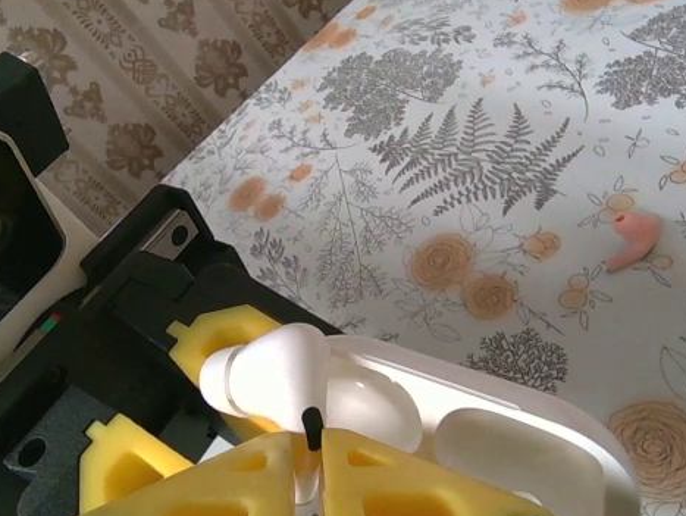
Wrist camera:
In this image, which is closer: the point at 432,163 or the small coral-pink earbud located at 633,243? The small coral-pink earbud located at 633,243.
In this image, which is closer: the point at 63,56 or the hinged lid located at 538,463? The hinged lid located at 538,463.
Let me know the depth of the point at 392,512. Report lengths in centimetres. About 7.3cm.
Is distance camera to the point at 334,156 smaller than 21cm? No.
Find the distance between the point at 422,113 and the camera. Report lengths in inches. About 17.3in.
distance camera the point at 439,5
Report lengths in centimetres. About 52.3cm.
